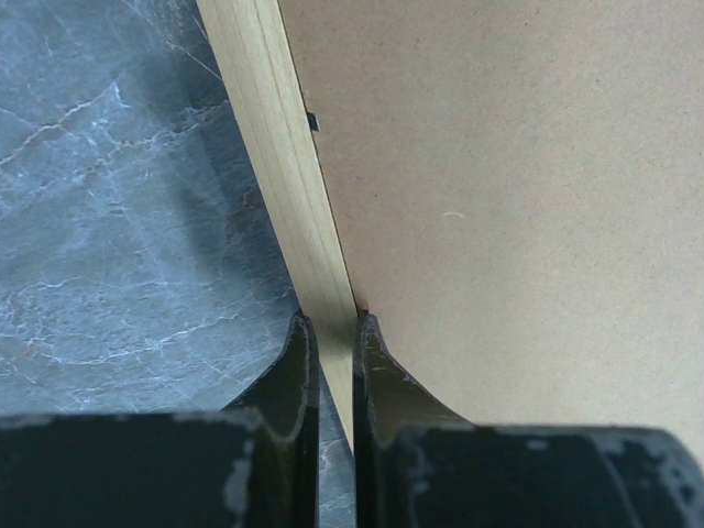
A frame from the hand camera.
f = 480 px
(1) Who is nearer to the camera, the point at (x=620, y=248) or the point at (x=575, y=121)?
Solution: the point at (x=575, y=121)
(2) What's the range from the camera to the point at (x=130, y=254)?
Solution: 133 millimetres
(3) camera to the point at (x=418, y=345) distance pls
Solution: 168 millimetres
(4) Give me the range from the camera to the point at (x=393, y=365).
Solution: 101 millimetres
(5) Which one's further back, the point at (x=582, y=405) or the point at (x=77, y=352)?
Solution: the point at (x=582, y=405)
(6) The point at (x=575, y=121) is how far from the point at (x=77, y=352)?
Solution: 163 millimetres
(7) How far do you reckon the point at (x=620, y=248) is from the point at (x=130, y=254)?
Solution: 154 millimetres
